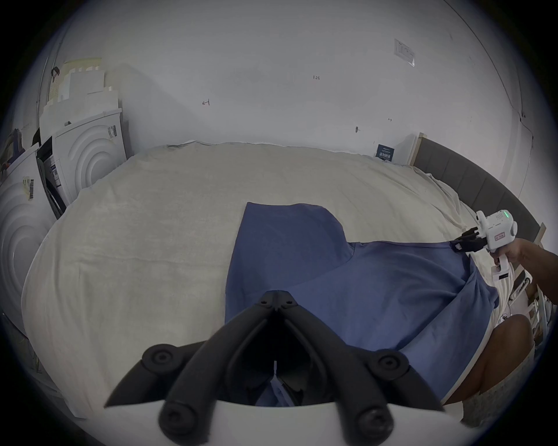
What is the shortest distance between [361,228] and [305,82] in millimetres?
928

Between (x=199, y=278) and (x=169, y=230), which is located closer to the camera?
(x=199, y=278)

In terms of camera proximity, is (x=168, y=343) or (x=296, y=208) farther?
(x=296, y=208)

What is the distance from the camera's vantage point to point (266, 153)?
677mm

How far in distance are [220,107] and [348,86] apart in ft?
2.63

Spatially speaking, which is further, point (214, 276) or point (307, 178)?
point (307, 178)

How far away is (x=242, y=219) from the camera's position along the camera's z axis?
0.999 feet

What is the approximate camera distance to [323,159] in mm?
690

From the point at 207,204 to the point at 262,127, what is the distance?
0.77 meters

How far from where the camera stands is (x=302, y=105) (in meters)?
0.82

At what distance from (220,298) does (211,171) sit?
40.8cm

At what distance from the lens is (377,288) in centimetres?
21.3

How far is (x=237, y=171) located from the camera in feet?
1.60

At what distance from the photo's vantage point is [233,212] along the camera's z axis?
1.067ft

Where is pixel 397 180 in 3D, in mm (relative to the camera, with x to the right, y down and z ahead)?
(534, -196, 609)

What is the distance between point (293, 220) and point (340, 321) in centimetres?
19.4

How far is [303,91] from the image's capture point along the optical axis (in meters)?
0.76

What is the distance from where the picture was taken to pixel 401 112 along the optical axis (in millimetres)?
819

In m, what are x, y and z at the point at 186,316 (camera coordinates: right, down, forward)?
(-0.114, 0.115, 0.160)

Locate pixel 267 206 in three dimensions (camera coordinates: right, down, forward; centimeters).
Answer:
(-2.5, -3.6, 34.1)

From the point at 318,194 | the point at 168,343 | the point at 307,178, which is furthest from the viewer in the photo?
the point at 307,178

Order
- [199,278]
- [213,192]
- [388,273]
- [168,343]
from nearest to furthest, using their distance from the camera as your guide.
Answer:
1. [168,343]
2. [199,278]
3. [388,273]
4. [213,192]

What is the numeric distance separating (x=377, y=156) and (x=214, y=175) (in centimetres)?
117.8
